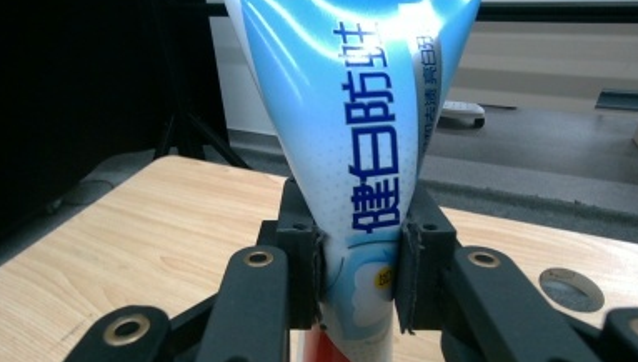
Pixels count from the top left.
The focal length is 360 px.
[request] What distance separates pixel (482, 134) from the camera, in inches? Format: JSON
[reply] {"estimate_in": 72.2}
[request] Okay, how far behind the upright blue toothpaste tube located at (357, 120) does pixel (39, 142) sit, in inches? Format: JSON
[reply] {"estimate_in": 44.6}
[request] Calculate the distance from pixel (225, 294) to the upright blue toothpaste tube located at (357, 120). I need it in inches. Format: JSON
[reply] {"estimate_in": 1.6}
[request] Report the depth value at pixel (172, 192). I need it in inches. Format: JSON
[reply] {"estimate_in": 19.2}
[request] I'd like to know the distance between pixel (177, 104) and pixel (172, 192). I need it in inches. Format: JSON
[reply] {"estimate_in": 43.6}
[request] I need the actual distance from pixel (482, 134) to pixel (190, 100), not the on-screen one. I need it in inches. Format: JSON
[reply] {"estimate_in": 55.5}
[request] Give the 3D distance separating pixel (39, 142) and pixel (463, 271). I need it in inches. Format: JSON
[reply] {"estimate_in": 59.1}
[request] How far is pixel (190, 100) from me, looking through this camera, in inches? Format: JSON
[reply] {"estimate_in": 59.9}
